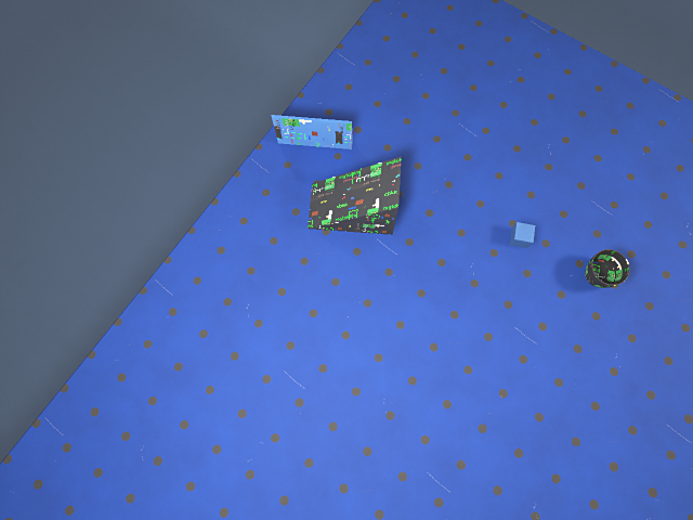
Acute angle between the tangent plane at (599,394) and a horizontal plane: 0 deg
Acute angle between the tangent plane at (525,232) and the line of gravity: 90 deg
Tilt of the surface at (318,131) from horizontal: 90 deg
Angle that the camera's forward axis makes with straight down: 17 deg
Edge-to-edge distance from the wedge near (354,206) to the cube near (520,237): 16 cm
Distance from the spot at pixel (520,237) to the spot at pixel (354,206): 22 cm
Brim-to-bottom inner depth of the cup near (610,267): 3 cm
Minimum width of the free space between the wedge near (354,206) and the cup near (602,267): 26 cm
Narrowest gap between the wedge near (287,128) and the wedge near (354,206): 6 cm
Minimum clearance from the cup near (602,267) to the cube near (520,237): 8 cm
